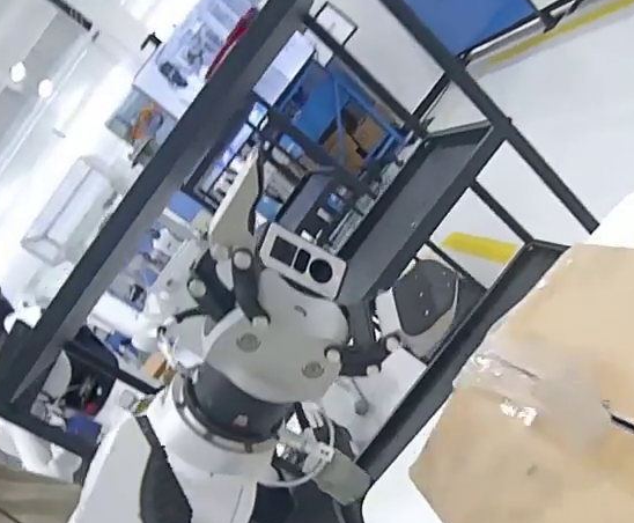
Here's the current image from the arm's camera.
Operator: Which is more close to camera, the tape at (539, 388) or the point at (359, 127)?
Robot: the tape at (539, 388)
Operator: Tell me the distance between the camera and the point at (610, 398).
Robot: 29.8 centimetres
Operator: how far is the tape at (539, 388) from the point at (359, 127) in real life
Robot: 356.1 centimetres
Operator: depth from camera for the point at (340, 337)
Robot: 31.6 centimetres
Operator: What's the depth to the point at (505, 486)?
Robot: 32.9 centimetres
